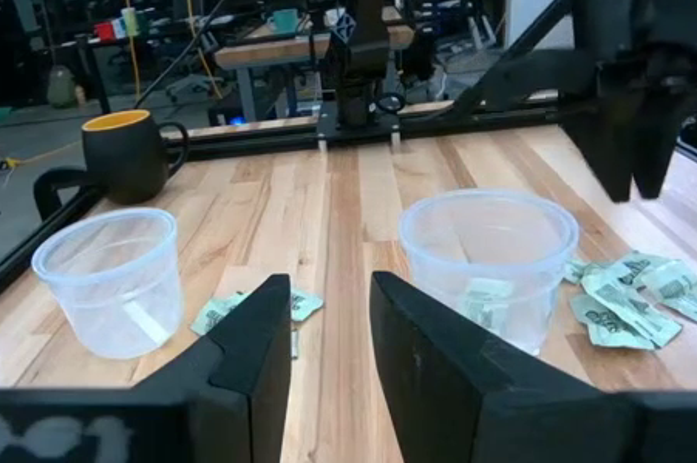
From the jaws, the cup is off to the right as seen in the photo.
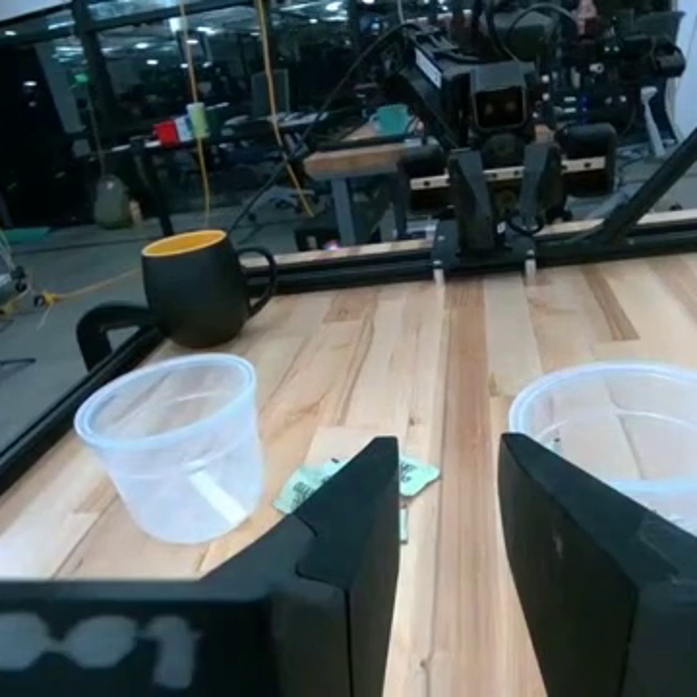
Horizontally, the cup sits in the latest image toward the left.
